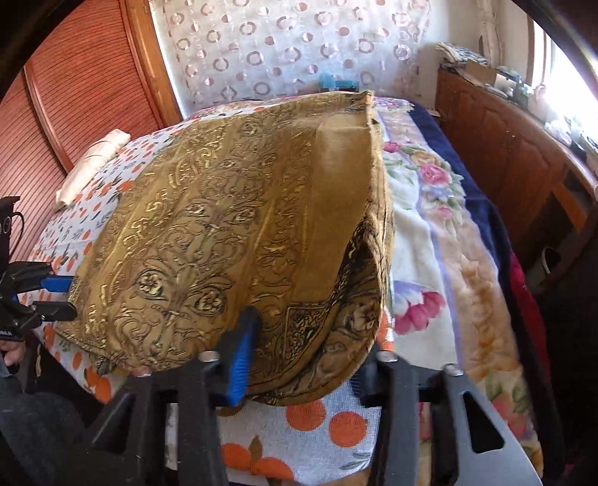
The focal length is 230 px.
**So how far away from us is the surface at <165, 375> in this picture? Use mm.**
63

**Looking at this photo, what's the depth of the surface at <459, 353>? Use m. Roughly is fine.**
0.30

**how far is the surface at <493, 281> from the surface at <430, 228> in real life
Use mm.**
197

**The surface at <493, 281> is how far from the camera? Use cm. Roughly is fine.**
36

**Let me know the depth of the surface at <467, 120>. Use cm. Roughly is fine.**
106

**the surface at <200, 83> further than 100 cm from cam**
Yes.

